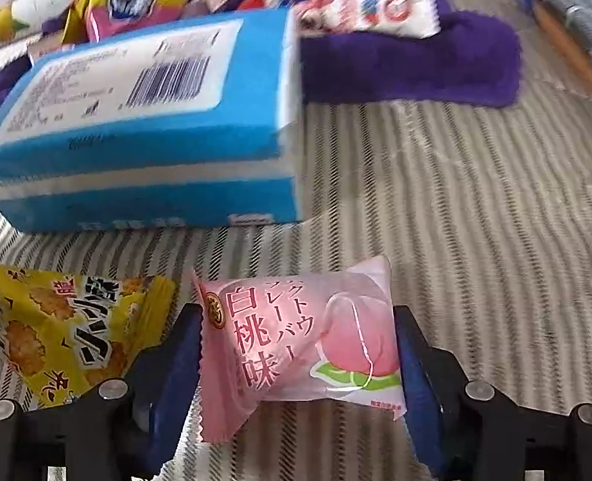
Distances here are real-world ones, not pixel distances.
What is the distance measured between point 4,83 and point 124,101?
0.199 m

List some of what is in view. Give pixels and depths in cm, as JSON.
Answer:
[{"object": "purple towel", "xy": [418, 65], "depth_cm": 18.6}, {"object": "pink peach-flavour snack packet", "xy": [299, 347], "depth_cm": 10.1}, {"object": "striped bedcover", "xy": [482, 225], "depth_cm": 15.4}]

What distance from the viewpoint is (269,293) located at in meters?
0.111

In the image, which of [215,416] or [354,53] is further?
[354,53]

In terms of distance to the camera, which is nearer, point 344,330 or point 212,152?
point 344,330

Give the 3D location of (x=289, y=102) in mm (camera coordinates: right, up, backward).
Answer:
(-2, 46, -126)

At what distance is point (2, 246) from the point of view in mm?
177

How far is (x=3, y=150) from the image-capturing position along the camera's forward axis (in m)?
0.134

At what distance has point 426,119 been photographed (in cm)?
19.5

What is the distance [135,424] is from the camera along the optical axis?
0.071 meters

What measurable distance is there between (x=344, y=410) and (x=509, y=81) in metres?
0.190

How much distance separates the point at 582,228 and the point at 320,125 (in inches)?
5.57

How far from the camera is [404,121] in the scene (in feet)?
0.640

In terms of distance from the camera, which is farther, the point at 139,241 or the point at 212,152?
the point at 139,241

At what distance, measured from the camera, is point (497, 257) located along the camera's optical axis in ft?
0.473

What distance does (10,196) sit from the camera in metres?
0.153

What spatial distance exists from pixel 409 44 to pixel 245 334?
0.523 feet

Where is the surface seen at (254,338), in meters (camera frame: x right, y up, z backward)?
(-0.011, -0.027, -0.106)
